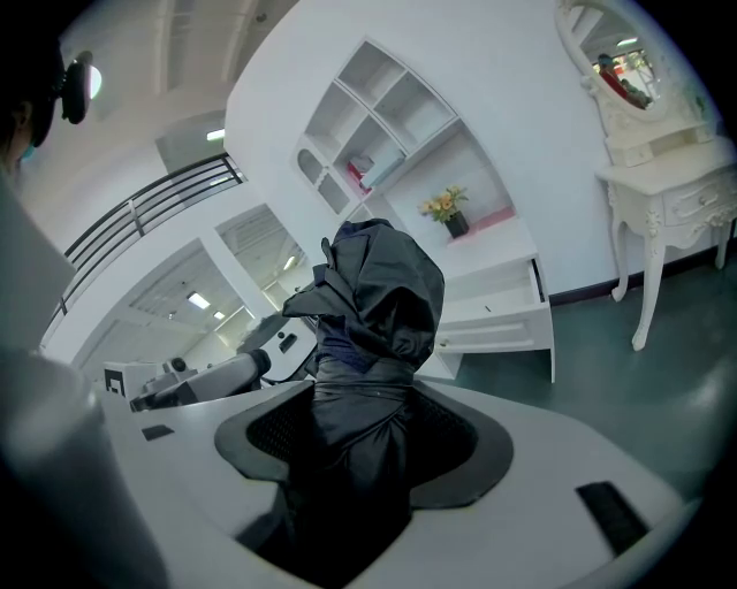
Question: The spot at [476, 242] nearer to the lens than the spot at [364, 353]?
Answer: nope

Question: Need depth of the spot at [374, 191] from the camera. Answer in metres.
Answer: 0.974 meters

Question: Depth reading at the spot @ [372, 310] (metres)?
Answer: 0.092 meters

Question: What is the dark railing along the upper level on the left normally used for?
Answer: Keeping people from falling

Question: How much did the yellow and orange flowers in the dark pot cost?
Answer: Can't tell from the photo

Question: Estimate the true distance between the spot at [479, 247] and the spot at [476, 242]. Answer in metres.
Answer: 0.084 meters

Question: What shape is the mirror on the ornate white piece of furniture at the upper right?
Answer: Oval

